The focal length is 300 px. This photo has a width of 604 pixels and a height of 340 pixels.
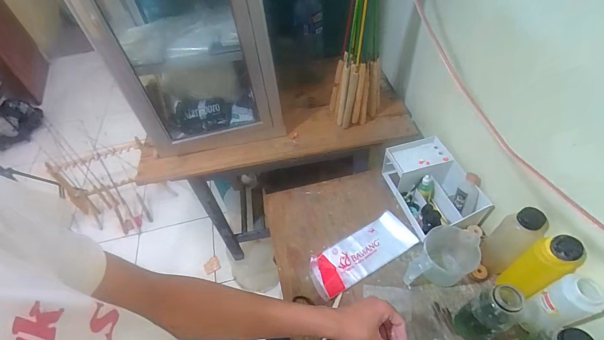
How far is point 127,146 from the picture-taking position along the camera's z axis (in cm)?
159.5

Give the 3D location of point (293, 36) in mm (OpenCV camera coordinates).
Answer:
(-29, -441, 1005)

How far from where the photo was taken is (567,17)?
65.6cm

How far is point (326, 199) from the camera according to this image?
2.703 feet

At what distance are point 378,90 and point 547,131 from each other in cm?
45.8

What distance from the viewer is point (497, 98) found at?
81.1cm

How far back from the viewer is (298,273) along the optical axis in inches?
27.41

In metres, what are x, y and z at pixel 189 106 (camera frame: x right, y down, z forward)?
(-0.300, -0.170, 0.808)

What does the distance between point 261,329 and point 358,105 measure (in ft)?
2.006

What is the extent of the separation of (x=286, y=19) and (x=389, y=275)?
782 mm

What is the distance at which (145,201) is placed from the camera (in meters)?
1.809

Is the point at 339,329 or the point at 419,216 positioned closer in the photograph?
the point at 339,329

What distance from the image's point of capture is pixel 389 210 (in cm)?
78.8

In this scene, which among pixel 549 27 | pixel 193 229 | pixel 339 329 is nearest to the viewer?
pixel 339 329

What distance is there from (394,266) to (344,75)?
0.491 m

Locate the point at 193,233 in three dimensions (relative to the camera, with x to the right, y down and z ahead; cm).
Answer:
(-58.8, 34.6, 164.5)

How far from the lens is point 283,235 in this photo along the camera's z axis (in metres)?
0.768

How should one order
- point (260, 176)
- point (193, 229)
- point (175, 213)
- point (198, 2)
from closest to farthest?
point (198, 2) < point (260, 176) < point (193, 229) < point (175, 213)

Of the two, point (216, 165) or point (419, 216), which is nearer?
point (419, 216)

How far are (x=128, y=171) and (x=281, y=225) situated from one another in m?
1.285

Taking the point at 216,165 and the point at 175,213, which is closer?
the point at 216,165

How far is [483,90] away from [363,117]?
1.048 feet

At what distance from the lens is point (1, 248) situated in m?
0.207
